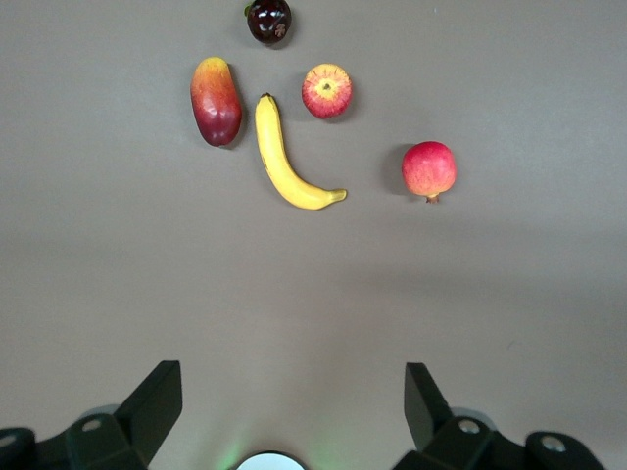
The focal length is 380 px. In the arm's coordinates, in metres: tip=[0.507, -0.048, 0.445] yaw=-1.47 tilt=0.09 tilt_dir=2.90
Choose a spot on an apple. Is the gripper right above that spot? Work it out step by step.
Apple: at (327, 90)
Going straight down, the gripper lands at: (318, 229)
Error right in the picture ≈ 0.018 m
Error up in the picture ≈ 0.199 m
Picture right, in the arm's axes = (cos(yaw), sin(yaw)) = (cos(-1.47), sin(-1.47)) = (0.101, -0.995)
Picture up, in the arm's axes = (-sin(yaw), cos(yaw)) = (0.995, 0.101)
Move = error right · picture right + error up · picture up = 0.018 · (0.101, -0.995) + 0.199 · (0.995, 0.101) = (0.200, 0.002) m
Goal = tip + move = (0.507, -0.048) + (0.200, 0.002) = (0.707, -0.046) m
Length of the move = √(0.200² + 0.002²) = 0.200 m
Lined up (within 0.02 m)? 0.200 ≥ 0.02, so no
